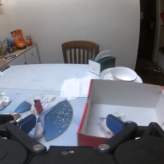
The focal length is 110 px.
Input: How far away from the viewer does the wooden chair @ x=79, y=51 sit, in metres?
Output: About 1.32 metres.
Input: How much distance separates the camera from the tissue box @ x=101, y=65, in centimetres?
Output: About 57 centimetres.
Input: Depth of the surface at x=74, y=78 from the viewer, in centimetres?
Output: About 59 centimetres.
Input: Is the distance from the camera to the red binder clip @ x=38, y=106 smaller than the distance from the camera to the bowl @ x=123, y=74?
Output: Yes.
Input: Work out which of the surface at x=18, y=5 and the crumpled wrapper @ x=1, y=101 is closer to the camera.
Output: The crumpled wrapper @ x=1, y=101.
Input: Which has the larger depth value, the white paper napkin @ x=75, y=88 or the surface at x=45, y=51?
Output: The surface at x=45, y=51.
